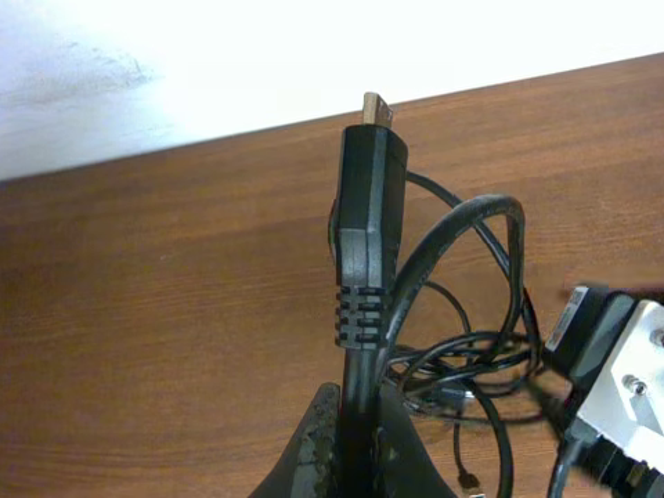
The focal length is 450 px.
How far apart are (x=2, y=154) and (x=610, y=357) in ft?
2.54

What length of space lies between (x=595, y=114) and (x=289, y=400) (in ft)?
1.64

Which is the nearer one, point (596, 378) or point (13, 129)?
point (596, 378)

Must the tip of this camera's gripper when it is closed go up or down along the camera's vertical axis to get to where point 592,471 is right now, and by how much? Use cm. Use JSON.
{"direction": "down", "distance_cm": 7.4}

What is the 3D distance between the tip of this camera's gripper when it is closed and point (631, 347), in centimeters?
12.9

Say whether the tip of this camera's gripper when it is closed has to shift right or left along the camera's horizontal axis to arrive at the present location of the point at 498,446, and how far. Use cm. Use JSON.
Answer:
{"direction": "right", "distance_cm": 15.1}

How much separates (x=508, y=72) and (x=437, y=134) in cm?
12.3

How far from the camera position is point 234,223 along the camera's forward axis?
58.9 cm

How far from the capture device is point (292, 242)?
0.56 m

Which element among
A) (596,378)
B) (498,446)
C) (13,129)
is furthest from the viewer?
(13,129)

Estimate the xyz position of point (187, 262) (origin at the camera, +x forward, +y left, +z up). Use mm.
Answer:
(583, 181, -17)

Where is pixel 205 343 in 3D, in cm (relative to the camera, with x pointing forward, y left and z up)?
(53.4, 14.6, -11.0)

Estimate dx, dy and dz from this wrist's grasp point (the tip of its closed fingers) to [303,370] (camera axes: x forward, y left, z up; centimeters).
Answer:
(40.1, 3.6, -9.9)

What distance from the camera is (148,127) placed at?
63.0cm

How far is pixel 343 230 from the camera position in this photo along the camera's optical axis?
80 mm

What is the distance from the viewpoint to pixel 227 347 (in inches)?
20.72

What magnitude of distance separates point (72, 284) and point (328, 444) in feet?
2.09

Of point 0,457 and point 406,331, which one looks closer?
point 406,331

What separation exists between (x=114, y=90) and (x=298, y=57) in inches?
9.01

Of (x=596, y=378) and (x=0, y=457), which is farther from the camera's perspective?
(x=0, y=457)

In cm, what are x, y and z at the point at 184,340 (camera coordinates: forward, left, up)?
(54.2, 17.2, -10.8)

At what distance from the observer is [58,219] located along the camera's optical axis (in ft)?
2.16

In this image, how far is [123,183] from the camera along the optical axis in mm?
658

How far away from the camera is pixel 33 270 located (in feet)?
2.08

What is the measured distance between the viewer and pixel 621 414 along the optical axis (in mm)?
166

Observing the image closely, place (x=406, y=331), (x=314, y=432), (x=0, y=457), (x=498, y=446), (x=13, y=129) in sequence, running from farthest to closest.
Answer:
(x=13, y=129) > (x=0, y=457) > (x=406, y=331) > (x=498, y=446) > (x=314, y=432)

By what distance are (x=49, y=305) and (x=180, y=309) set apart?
18.7 centimetres
